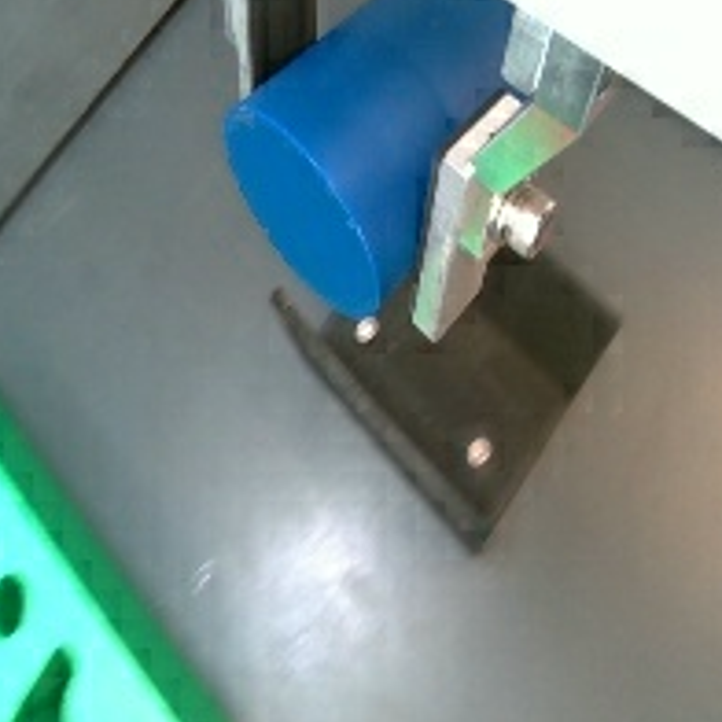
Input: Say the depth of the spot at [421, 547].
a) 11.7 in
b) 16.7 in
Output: a
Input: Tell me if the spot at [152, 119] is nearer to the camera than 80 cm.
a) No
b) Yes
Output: b
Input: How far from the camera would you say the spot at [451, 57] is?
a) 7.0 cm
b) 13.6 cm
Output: b
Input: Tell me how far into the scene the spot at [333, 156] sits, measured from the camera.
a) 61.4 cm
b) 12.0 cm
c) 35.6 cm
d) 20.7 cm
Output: b
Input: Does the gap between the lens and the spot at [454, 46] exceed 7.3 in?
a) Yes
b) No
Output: b
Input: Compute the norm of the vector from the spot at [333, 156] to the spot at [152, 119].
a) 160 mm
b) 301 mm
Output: b
